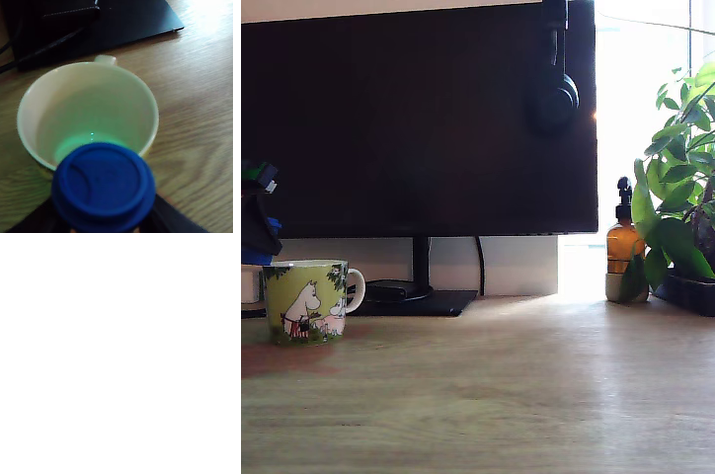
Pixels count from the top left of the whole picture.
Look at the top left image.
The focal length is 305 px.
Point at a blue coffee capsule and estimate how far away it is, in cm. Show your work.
Location: (102, 190)
Edges: (51, 188), (153, 188)
Apparent size = 153 - 51 = 102 px
Real size ≈ 3.2 cm
Distance = focal length · real size / apparent size = 305 · 3.2 / 102 = 9.6 cm
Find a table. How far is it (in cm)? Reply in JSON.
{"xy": [224, 130], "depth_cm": 25.4}
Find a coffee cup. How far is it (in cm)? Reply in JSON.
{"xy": [86, 113], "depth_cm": 22.4}
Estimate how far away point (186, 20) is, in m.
0.332
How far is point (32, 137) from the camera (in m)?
0.188
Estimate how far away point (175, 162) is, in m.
0.241
